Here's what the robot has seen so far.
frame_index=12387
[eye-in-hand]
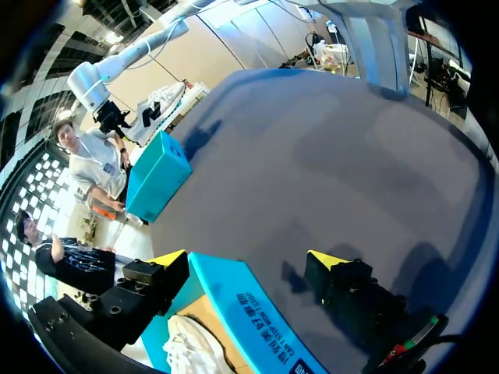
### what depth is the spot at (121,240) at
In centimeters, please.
299.2

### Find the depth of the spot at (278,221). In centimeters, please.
33.5

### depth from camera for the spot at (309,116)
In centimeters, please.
41.3

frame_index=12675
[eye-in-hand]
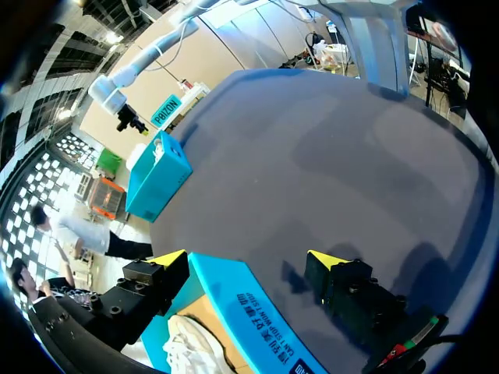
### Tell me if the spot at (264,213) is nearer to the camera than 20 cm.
No.

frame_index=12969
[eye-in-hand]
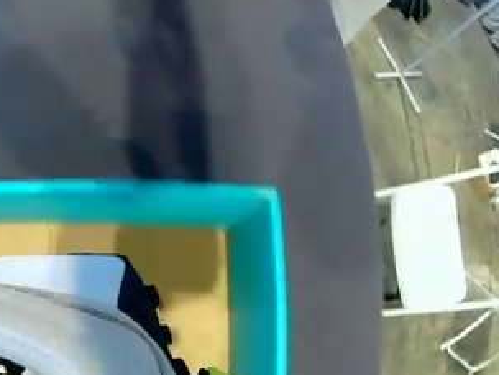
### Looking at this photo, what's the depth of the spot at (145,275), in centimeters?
37.4

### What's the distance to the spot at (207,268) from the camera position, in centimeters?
40.0

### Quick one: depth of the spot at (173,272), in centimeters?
38.6

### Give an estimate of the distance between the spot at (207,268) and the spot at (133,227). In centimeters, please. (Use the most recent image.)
10.0

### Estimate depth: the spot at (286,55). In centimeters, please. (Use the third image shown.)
53.5

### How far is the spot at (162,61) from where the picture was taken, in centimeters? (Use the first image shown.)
147.7

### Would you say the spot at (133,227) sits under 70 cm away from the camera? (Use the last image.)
Yes.

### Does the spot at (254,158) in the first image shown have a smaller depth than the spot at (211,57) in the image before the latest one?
Yes.

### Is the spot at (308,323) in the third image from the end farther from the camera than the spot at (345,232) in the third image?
No.

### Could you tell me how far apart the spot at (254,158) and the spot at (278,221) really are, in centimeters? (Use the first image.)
19.9

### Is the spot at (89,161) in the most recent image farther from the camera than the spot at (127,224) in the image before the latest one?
No.

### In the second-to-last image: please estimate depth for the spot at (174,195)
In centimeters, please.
61.4

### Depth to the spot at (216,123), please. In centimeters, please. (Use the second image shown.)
68.8

